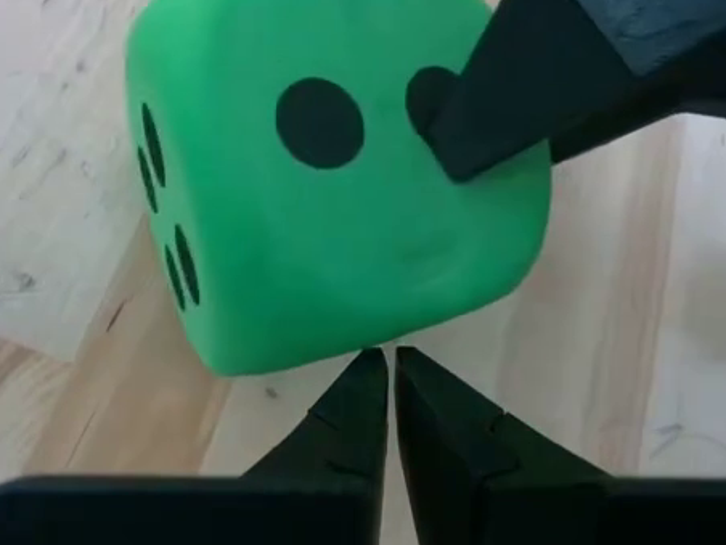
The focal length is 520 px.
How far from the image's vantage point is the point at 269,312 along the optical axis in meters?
0.100

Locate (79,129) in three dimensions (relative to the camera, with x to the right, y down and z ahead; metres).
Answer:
(-0.083, -0.042, 0.149)

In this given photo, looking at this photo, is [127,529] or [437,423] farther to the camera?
[437,423]

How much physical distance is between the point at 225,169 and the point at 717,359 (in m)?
0.250

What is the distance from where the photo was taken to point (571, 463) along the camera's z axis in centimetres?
6.2

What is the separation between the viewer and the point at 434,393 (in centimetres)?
8.3

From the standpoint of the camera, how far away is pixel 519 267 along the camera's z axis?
11.6cm

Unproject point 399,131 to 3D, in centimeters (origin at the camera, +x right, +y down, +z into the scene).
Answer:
(0.7, -2.8, 10.4)

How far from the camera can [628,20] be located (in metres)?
0.079

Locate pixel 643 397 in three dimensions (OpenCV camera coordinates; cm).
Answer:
(11.9, 5.3, 22.3)

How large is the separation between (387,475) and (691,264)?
0.178 meters

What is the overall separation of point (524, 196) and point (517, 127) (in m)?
0.023

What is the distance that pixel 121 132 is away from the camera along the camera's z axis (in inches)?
6.04

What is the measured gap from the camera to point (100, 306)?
0.145m

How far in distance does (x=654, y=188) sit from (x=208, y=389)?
215 millimetres

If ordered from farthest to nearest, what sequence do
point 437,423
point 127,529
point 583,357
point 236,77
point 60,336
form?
point 583,357
point 60,336
point 236,77
point 437,423
point 127,529

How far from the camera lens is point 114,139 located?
0.153 metres

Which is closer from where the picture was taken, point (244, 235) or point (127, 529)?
point (127, 529)

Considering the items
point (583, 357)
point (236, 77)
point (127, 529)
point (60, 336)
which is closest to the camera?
point (127, 529)

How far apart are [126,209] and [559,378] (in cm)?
16.9

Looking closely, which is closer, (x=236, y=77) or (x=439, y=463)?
(x=439, y=463)

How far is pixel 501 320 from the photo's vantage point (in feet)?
0.655

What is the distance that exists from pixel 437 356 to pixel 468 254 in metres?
0.083
